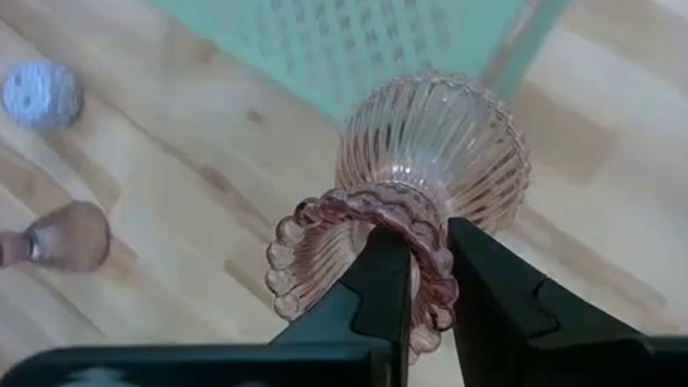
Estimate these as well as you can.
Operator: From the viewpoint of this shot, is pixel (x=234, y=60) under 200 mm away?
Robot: No
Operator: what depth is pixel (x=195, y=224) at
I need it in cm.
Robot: 44.6 cm
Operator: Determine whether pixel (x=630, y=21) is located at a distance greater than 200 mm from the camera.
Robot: Yes
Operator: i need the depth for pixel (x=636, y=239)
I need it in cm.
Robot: 31.0 cm
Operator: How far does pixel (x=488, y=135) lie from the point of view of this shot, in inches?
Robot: 5.4 in
